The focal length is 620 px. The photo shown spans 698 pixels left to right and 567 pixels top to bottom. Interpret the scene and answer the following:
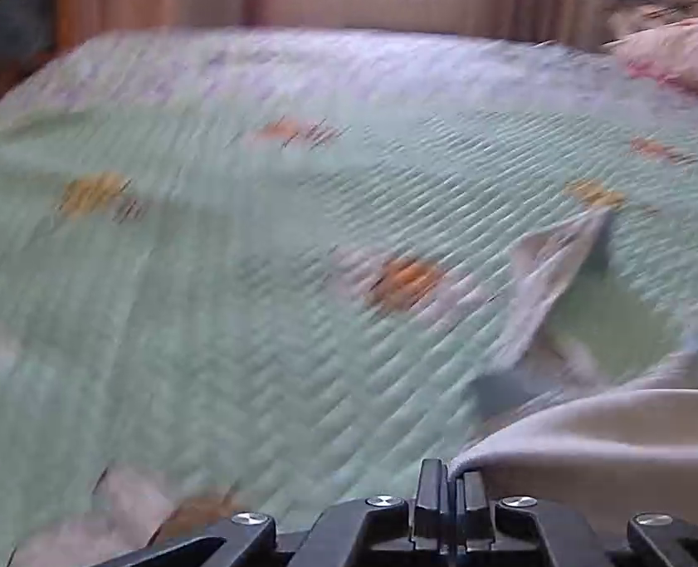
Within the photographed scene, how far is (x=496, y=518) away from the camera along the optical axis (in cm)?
10.4

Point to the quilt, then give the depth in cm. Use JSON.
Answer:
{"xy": [195, 292], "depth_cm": 48.3}

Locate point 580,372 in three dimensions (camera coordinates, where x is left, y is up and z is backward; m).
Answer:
(-0.158, -0.060, -0.402)

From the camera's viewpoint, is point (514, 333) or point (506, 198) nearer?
point (514, 333)

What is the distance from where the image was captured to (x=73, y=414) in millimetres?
360

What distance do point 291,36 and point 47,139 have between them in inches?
36.32

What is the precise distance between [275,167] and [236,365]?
0.362 m

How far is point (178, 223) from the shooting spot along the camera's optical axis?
585mm

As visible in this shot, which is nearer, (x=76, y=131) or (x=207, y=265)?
(x=207, y=265)

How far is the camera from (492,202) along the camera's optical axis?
2.184 feet

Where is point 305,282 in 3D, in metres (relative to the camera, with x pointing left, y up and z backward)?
(0.035, 0.001, -0.503)

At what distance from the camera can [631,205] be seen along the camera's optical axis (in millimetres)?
694

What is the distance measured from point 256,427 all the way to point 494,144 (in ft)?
2.025

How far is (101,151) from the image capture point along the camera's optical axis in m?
0.751

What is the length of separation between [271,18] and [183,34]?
89.5 cm

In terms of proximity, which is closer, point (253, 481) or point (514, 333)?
point (253, 481)

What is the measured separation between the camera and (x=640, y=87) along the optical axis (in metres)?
1.399

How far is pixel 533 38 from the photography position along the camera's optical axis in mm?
2464
